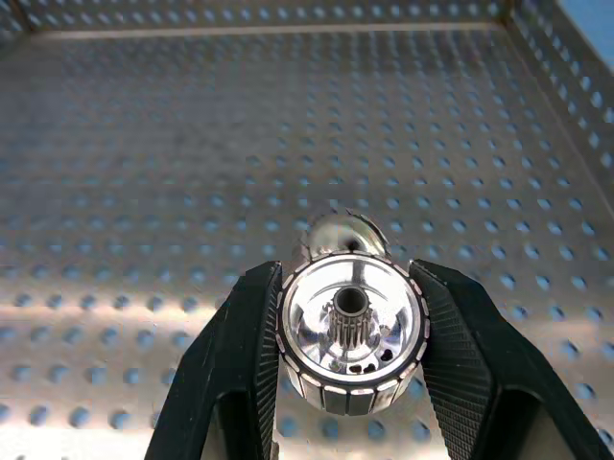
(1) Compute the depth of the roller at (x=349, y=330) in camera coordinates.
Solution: about 8.3 cm
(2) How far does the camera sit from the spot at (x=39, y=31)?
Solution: about 38.6 cm
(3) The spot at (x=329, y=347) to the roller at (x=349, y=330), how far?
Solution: about 0.6 cm
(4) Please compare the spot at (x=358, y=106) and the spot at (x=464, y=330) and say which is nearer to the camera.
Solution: the spot at (x=464, y=330)
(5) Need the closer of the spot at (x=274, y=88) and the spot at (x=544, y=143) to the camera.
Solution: the spot at (x=544, y=143)
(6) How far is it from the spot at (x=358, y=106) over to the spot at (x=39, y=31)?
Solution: about 34.2 cm
